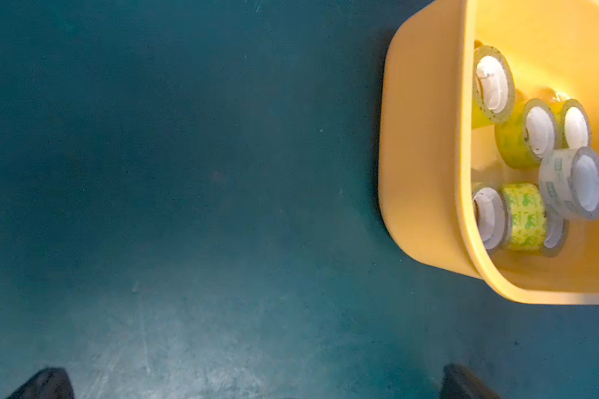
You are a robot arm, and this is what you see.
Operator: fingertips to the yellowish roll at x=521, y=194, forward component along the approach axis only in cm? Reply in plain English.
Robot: 12.3 centimeters ahead.
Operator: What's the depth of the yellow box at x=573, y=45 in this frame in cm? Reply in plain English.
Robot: Depth: 25.2 centimeters.
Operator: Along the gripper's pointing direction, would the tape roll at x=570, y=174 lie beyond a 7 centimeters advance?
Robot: yes
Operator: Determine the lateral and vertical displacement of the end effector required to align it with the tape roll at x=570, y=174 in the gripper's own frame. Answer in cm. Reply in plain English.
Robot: Go 19.6 centimeters right and 2.8 centimeters down.
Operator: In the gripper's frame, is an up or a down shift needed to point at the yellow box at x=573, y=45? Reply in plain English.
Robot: Go up.
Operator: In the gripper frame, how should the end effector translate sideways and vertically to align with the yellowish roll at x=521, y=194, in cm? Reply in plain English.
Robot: Go 15.5 centimeters right and 3.1 centimeters down.
